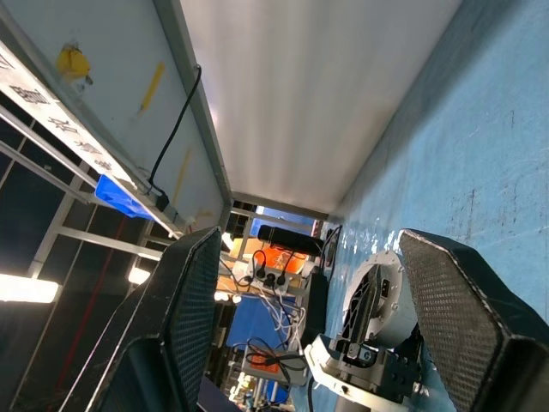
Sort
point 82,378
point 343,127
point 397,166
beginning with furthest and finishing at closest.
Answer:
point 343,127 → point 397,166 → point 82,378

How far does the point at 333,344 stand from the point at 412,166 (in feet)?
0.968

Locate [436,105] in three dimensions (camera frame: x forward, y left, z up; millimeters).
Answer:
(456, -223, 141)

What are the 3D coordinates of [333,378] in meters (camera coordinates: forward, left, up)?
(0.291, -0.053, -0.145)

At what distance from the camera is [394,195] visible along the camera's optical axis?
1.816 ft

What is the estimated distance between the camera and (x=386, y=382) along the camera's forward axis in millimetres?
271

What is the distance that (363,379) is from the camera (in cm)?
27.7

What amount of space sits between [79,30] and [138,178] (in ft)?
0.743

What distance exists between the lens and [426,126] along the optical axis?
1.557ft

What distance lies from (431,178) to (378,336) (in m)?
0.208

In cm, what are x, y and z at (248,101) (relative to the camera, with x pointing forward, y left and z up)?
(78.8, 5.4, 25.0)

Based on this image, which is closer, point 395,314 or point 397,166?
point 395,314

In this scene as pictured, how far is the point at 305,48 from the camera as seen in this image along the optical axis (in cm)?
59.0

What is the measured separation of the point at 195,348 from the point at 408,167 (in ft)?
1.632

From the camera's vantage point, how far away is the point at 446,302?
0.078 m

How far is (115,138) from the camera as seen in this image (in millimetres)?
457

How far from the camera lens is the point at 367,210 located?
28.99 inches

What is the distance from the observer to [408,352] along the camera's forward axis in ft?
0.995

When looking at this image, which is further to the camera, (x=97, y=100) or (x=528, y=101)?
(x=97, y=100)

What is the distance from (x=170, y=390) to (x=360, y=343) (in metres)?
0.265

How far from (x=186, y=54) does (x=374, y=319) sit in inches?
20.43

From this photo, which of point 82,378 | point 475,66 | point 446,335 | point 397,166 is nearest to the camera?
point 82,378
